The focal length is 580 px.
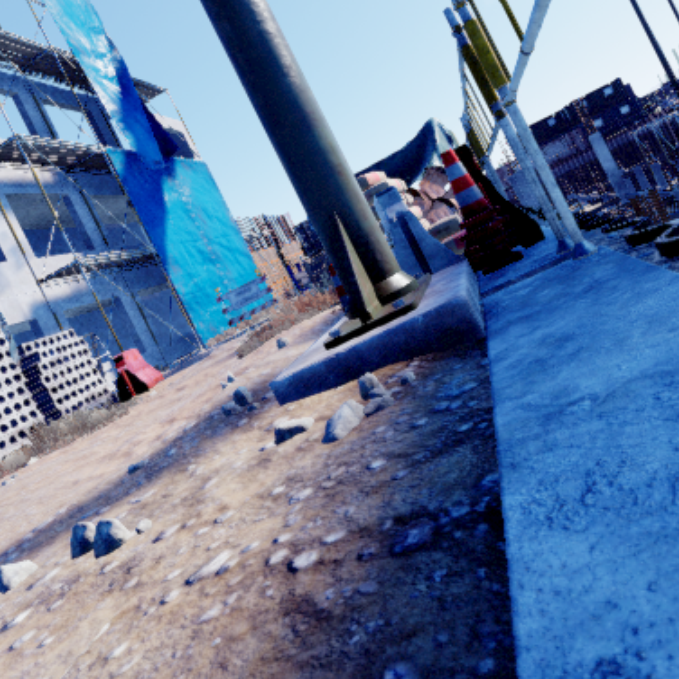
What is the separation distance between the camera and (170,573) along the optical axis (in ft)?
4.91

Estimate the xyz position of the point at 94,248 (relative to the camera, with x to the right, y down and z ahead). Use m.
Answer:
(-8.63, -3.32, 20.18)

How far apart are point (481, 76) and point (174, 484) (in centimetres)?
244

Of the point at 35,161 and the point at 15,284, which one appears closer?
the point at 15,284

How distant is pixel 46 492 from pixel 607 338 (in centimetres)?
431

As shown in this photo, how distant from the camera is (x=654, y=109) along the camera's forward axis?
193 feet

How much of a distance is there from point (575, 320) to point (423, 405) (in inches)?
20.7

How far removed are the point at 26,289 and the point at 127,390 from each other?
8.32 metres

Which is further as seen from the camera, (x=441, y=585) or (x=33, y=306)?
(x=33, y=306)

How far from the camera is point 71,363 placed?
1131 centimetres

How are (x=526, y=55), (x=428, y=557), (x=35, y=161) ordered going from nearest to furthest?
(x=428, y=557) → (x=526, y=55) → (x=35, y=161)

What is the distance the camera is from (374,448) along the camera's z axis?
1640mm

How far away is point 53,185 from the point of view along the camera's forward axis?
1937 cm

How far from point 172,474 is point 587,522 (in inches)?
81.1

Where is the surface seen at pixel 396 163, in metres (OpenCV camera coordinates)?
(0.88, -2.76, 8.65)

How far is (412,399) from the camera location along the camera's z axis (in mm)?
1953

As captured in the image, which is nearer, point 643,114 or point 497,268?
point 497,268

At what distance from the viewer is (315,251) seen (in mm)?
13804

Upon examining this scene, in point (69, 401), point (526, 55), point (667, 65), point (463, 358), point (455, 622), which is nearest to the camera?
point (455, 622)

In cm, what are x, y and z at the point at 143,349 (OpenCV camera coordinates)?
(-691, 22, 2066)

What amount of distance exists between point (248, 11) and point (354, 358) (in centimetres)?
195

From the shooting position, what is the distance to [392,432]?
5.60ft

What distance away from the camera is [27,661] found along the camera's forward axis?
141cm
